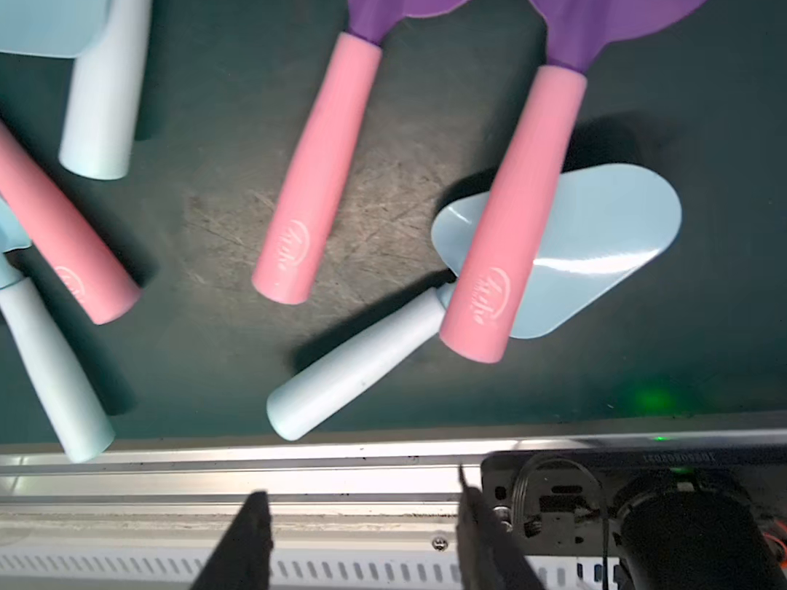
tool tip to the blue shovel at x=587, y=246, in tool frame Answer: Right by 9.1 centimeters, up by 0.1 centimeters, forward by 11.5 centimeters.
